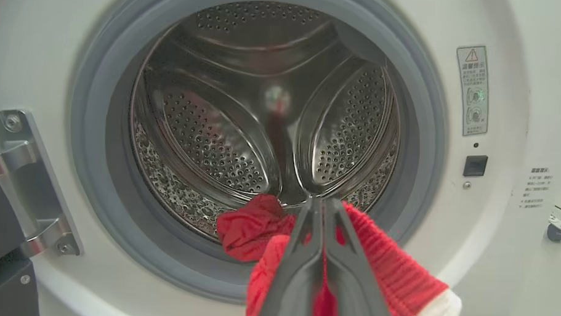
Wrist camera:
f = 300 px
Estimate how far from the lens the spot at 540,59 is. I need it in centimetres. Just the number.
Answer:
21.3
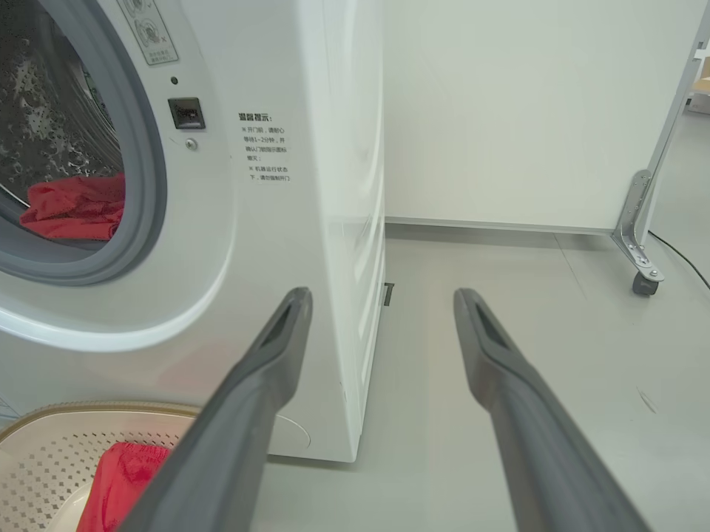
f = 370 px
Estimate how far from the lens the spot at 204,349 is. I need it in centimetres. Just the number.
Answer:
36.3
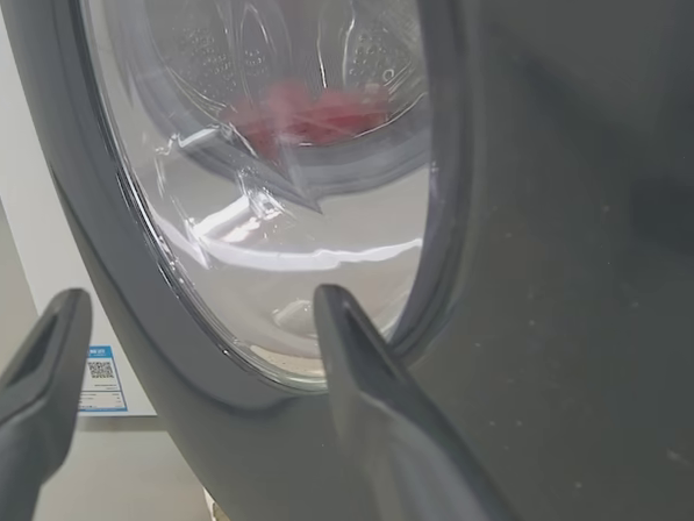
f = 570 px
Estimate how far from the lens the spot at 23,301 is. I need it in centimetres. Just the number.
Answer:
79.8
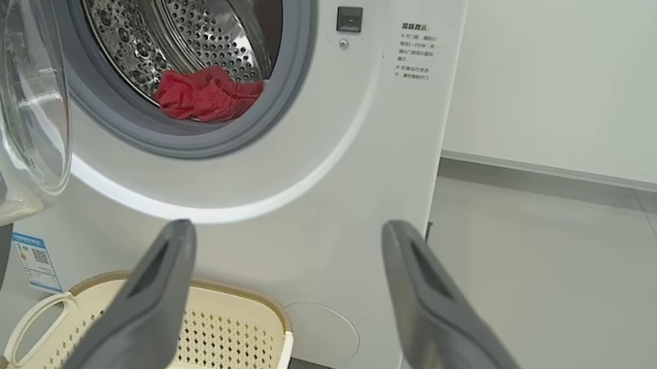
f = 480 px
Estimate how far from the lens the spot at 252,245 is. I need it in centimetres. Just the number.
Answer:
52.8
